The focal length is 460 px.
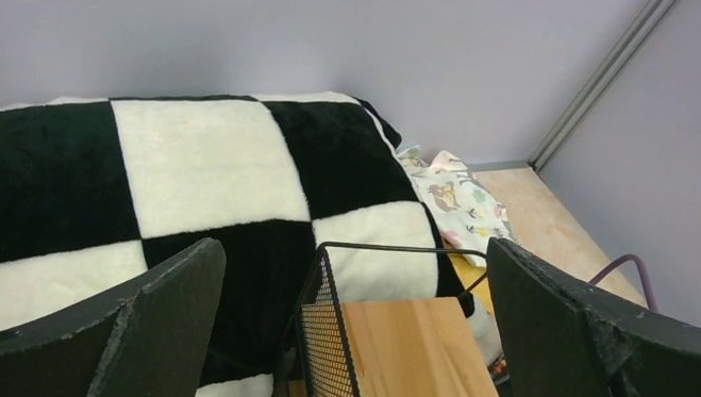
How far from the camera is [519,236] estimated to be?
793mm

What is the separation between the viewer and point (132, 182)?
14.49 inches

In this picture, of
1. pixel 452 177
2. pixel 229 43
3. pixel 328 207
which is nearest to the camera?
pixel 328 207

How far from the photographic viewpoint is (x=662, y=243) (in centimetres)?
80.8

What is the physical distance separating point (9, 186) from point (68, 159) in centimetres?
4.4

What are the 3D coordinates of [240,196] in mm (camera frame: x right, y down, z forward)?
(-97, -2, 407)

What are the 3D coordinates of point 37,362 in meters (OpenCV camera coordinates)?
(-0.042, 0.022, 0.062)

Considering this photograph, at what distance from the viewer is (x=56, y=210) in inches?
13.18

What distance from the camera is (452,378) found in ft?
1.215

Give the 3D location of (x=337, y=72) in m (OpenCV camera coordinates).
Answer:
(-0.018, -0.176, 0.641)

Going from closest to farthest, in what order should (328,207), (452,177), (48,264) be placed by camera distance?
(48,264) → (328,207) → (452,177)

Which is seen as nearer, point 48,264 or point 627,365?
point 627,365

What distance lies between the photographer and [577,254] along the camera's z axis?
81.0 cm

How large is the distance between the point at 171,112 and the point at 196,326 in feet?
1.162

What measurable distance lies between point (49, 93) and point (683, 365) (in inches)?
23.58

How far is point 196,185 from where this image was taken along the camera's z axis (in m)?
0.391

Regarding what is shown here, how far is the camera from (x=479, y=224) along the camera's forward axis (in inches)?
29.37

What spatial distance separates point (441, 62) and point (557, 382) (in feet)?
2.156

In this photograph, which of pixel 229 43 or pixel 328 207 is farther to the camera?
pixel 229 43

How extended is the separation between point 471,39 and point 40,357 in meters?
0.718

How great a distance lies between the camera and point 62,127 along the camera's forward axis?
1.235 feet

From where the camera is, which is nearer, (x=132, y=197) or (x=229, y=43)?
(x=132, y=197)

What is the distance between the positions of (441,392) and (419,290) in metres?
0.142
